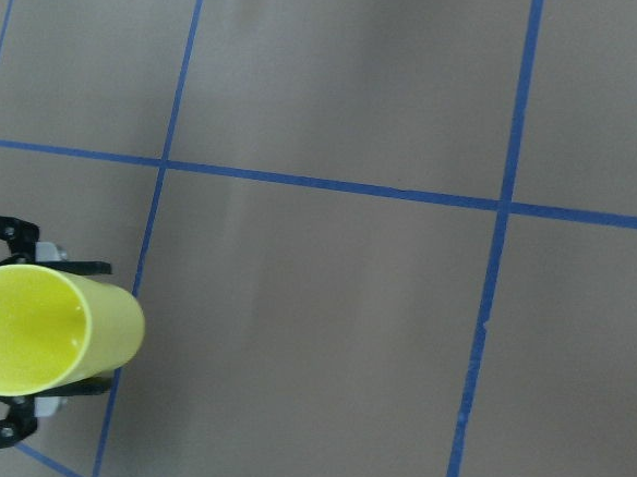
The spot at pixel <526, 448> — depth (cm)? 39.8 centimeters
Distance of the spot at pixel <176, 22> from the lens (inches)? 24.6 inches
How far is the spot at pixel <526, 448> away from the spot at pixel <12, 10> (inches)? 35.9 inches
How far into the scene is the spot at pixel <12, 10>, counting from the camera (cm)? 78.7 centimeters
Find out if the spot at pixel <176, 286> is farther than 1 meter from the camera no
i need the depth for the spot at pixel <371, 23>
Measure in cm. 51.0 centimeters
